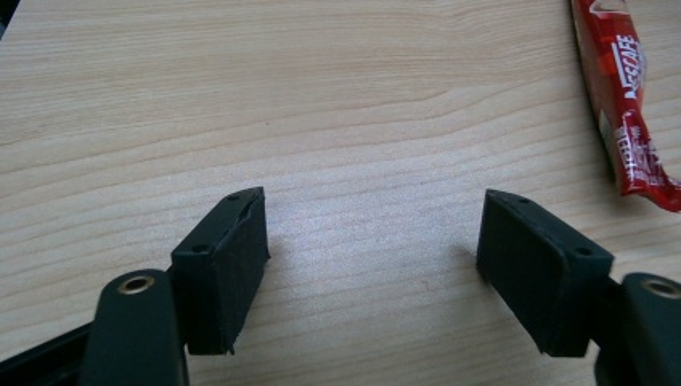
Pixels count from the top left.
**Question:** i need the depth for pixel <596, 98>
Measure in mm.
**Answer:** about 131 mm

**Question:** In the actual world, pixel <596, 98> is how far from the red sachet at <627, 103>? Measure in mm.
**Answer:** about 17 mm

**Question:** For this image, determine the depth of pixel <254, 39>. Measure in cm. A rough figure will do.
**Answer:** about 16 cm

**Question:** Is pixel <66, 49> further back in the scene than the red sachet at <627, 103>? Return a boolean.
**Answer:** true

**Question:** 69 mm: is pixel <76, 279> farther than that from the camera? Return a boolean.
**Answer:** true

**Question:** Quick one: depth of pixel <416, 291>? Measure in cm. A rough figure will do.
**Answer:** about 10 cm

